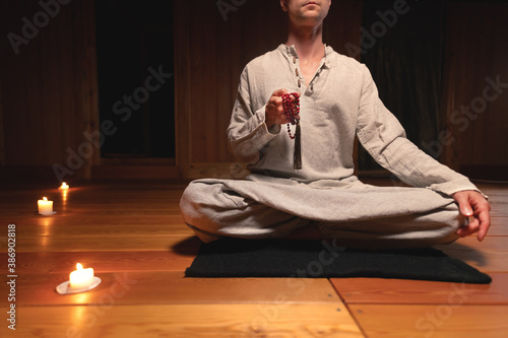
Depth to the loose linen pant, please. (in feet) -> around 4.6 feet
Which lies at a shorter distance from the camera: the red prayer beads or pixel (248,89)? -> the red prayer beads
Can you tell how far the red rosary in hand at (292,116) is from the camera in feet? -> around 4.6 feet
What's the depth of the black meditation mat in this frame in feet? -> around 4.5 feet
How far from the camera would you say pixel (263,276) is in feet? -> around 4.3 feet
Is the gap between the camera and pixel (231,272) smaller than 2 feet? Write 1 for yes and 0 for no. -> 0
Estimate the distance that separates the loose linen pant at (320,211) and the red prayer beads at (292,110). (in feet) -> around 1.0 feet
